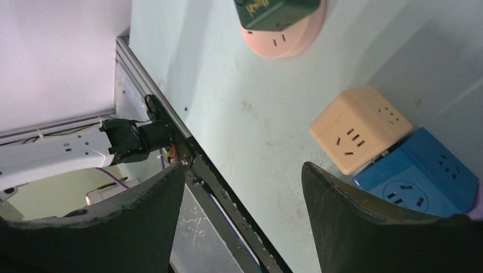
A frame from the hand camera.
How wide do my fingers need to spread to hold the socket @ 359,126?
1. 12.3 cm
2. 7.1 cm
2
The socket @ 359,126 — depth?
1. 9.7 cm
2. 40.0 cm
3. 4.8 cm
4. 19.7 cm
4
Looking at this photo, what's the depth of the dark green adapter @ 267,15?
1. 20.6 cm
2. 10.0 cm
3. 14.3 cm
1
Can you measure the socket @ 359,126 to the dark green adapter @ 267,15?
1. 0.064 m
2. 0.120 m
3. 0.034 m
2
